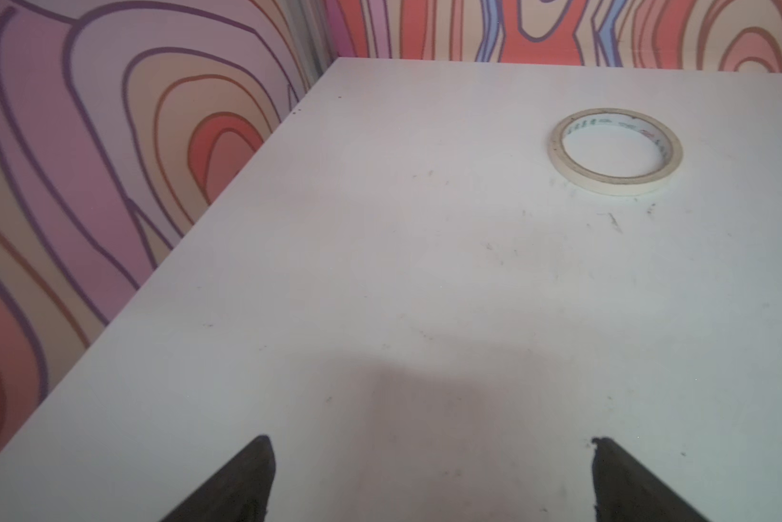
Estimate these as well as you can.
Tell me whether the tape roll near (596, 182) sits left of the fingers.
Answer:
No
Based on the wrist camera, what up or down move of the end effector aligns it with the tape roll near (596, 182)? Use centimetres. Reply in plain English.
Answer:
The gripper's vertical error to the tape roll near (596, 182), expressed in its own frame, is 4.0 centimeters up.
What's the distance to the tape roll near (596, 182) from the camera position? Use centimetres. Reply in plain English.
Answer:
The tape roll near (596, 182) sits 22.7 centimeters from the camera.
